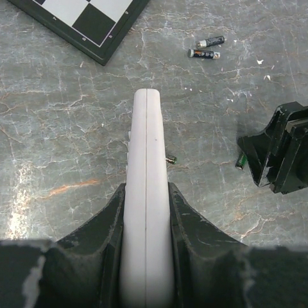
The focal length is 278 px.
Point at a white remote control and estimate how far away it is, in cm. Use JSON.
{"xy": [146, 134], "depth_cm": 13.3}
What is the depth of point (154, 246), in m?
0.088
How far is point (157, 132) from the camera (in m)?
0.138
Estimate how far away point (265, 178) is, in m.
0.299
